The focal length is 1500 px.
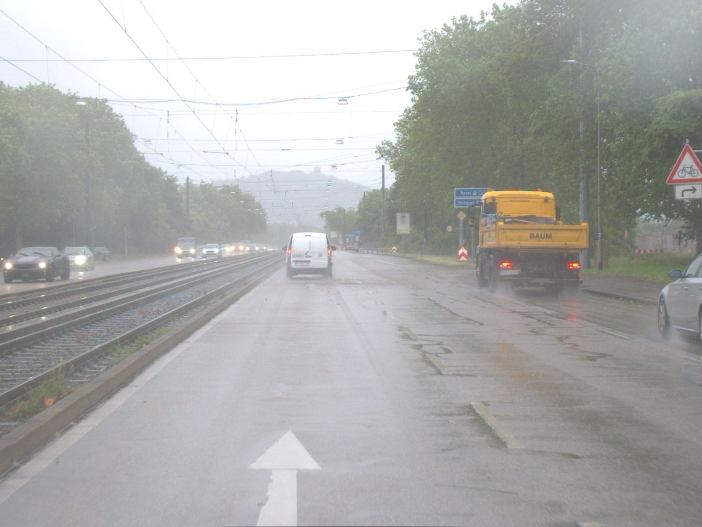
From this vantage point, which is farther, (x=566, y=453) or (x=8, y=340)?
(x=8, y=340)

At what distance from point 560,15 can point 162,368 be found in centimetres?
6152

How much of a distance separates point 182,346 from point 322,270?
36123 millimetres

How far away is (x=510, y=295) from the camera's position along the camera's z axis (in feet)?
133

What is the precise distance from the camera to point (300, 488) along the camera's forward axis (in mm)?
9079

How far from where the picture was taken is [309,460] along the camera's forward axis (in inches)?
405

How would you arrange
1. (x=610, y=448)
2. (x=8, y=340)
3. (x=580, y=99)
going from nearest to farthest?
(x=610, y=448) < (x=8, y=340) < (x=580, y=99)

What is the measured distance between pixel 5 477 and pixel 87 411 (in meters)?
3.16

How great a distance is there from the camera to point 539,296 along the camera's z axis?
132 feet

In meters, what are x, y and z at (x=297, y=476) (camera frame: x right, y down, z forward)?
(-0.34, 1.36, 9.66)

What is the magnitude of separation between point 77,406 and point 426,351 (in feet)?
26.3

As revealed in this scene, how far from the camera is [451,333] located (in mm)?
23727

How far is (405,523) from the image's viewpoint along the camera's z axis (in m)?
8.05

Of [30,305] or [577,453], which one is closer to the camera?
[577,453]

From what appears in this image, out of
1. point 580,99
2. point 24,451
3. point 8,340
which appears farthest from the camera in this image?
point 580,99

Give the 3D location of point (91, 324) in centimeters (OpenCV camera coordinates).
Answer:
(-482, 113, 2788)

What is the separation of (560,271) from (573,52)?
36485mm

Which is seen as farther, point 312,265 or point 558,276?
point 312,265

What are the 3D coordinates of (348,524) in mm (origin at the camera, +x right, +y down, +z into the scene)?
(-13, 1389, 8088)

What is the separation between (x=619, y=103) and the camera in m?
65.4

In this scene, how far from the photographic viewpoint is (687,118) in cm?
4130

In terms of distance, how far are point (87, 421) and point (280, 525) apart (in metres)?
4.77
